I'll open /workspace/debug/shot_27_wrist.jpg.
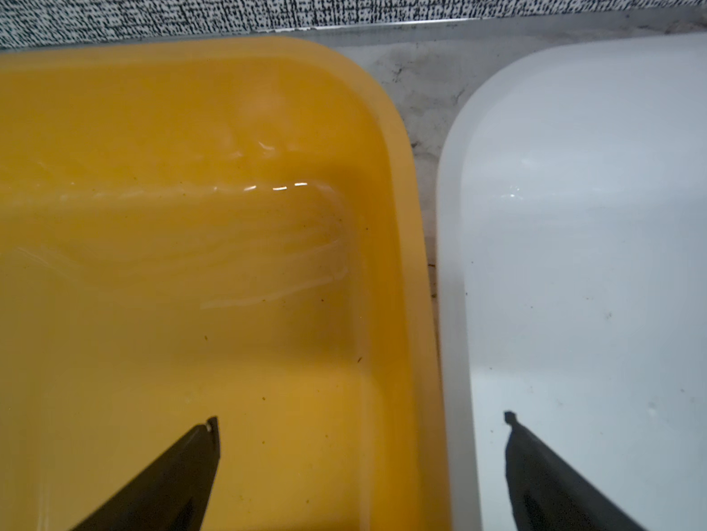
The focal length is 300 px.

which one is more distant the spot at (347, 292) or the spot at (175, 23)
the spot at (175, 23)
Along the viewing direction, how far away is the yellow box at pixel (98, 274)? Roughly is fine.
156 millimeters
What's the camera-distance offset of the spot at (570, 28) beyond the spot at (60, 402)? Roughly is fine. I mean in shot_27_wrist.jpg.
40 millimeters
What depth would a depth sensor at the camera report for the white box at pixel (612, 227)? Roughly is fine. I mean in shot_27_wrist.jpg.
145 millimeters
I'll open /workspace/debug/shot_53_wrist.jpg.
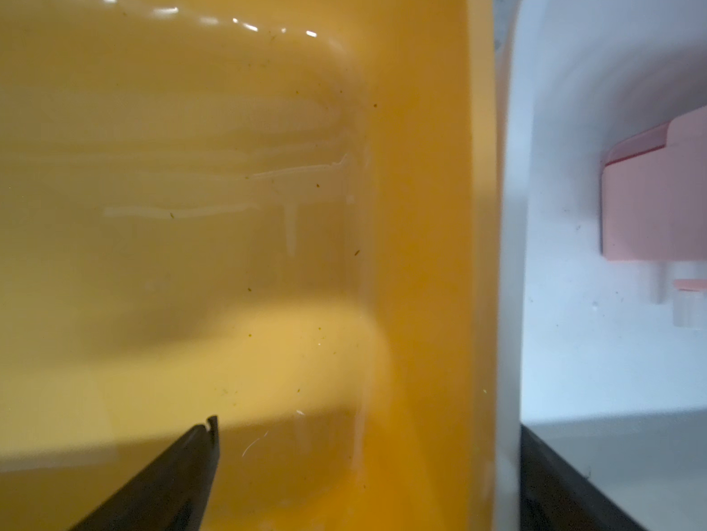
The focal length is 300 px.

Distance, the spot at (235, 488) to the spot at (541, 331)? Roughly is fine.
164 millimeters
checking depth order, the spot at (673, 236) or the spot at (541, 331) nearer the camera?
the spot at (673, 236)
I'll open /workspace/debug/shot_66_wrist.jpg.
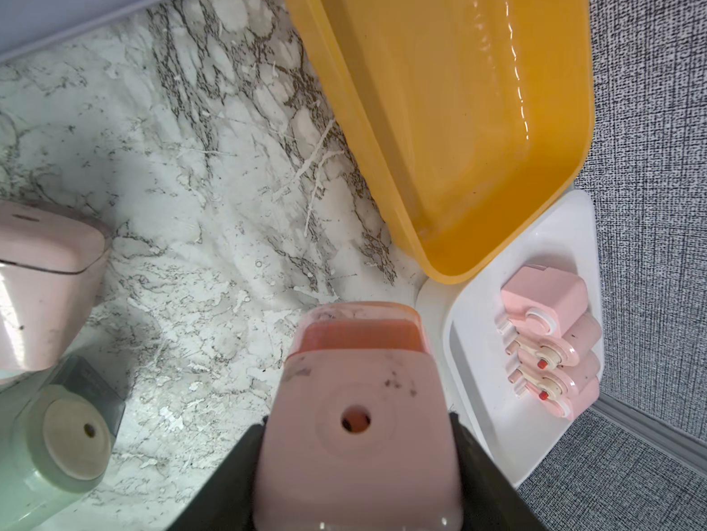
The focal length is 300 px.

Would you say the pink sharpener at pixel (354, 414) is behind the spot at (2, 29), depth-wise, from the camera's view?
nope
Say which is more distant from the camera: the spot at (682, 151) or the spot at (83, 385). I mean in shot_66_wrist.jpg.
the spot at (682, 151)
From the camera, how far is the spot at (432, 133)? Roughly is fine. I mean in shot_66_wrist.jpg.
304 millimeters
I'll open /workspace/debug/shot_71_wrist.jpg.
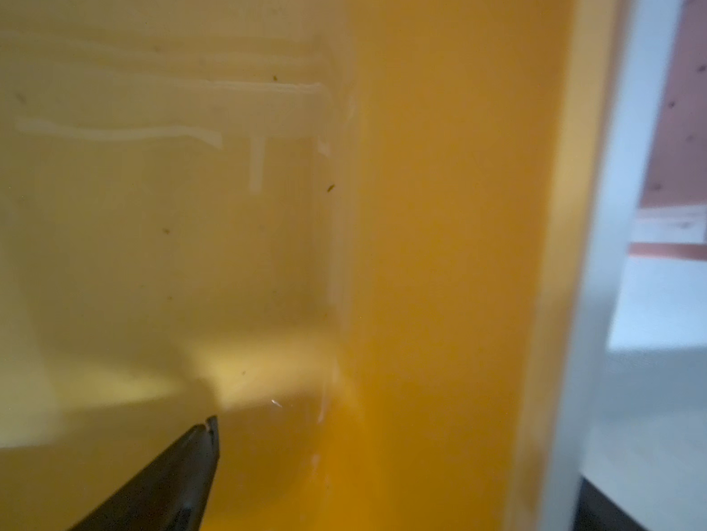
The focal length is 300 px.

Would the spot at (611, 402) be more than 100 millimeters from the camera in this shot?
yep
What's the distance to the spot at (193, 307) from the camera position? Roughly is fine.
92 millimeters
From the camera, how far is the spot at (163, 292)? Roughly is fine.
89 millimeters
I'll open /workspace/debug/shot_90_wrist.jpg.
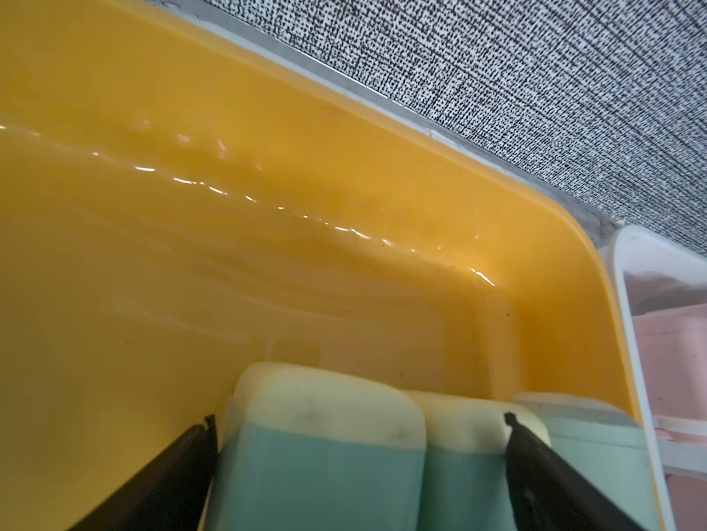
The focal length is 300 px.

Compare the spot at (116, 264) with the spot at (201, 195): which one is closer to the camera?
the spot at (116, 264)
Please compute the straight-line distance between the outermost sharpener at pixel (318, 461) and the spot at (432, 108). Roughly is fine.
291 millimeters
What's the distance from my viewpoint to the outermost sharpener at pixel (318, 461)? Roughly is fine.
74 millimeters
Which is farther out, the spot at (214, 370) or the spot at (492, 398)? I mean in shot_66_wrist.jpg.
the spot at (492, 398)
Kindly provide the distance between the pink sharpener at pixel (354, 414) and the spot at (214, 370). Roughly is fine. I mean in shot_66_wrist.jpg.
223 millimeters
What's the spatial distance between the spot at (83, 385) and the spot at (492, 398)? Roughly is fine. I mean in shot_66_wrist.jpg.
493 millimeters
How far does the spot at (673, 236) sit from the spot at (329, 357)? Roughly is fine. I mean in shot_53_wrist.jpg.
155 millimeters
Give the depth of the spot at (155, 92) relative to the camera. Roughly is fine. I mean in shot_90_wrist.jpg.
120 millimeters
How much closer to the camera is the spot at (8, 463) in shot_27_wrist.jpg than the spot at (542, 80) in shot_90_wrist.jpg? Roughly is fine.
118 millimeters
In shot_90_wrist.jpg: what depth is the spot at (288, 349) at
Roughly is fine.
154 millimeters
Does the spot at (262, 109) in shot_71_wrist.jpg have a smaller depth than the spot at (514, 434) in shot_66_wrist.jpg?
yep
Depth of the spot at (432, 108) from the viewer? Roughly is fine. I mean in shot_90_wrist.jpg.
285 millimeters
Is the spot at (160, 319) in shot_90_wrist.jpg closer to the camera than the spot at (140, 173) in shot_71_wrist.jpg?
nope
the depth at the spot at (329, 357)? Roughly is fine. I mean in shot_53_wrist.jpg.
141 millimeters
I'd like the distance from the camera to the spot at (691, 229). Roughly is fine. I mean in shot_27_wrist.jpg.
143 millimeters
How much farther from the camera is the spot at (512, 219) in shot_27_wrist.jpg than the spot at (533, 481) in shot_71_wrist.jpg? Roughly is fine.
72 millimeters
